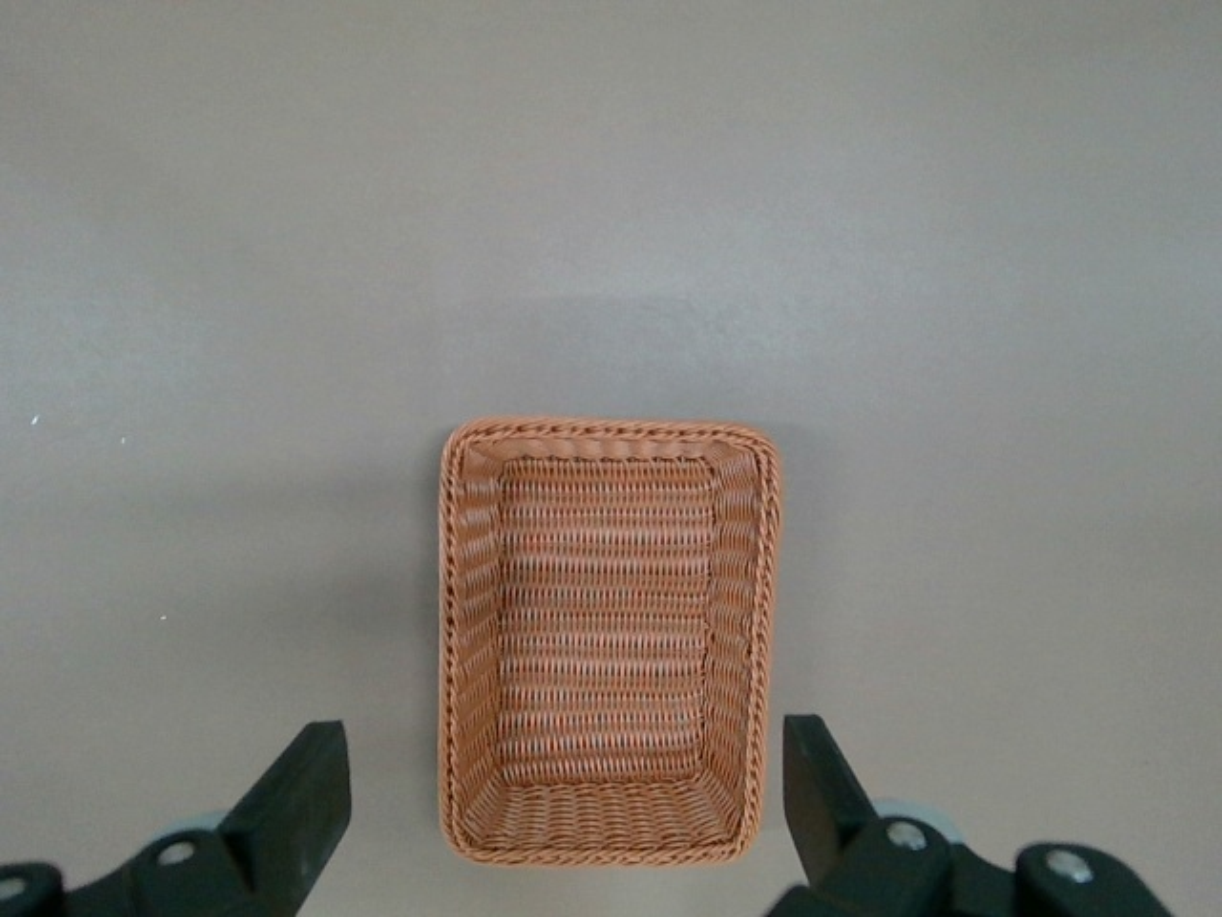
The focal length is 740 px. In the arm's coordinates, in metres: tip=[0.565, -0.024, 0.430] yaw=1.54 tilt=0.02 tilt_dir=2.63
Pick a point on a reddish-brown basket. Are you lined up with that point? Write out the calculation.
Reddish-brown basket: pixel (611, 640)
Going straight down, the gripper lands at: (591, 486)
Error right in the picture ≈ 0.014 m
Error up in the picture ≈ -0.127 m
Picture right, in the arm's axes = (cos(yaw), sin(yaw)) = (cos(1.54), sin(1.54)) = (0.031, 1.000)
Picture up, in the arm's axes = (-sin(yaw), cos(yaw)) = (-1.000, 0.031)
Move = error right × picture right + error up × picture up = 0.014 × (0.031, 1.000) + (-0.127) × (-1.000, 0.031) = (0.127, 0.010) m
Target = tip + move = (0.565, -0.024) + (0.127, 0.010) = (0.692, -0.014) m
Distance to move = √(0.127² + 0.010²) = 0.127 m
Lined up (within 0.02 m)? 0.127 ≥ 0.02, so no
